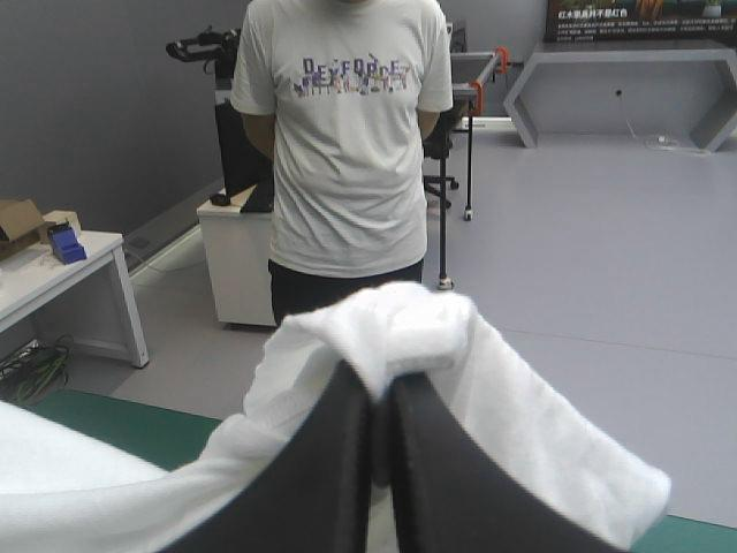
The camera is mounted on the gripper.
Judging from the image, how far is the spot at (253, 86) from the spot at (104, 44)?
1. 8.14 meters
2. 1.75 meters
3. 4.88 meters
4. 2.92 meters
2.

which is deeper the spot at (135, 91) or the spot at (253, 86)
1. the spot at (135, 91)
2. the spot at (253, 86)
1.

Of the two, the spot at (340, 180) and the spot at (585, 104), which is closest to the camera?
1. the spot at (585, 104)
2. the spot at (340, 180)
2.

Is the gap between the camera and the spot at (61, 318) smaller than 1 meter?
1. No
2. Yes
1.

